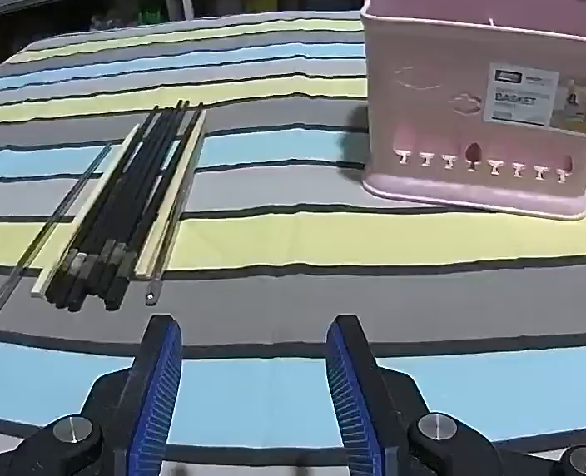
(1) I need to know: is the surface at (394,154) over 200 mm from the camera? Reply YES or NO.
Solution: YES.
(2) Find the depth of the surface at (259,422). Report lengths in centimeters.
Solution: ~19.3 cm.
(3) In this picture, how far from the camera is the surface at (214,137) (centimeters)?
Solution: ~37.7 cm.
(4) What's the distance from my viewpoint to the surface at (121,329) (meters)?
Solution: ~0.237 m.
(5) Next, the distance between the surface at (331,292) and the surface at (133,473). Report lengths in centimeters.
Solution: ~18.2 cm.
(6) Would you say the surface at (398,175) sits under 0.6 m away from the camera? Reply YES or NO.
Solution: YES.
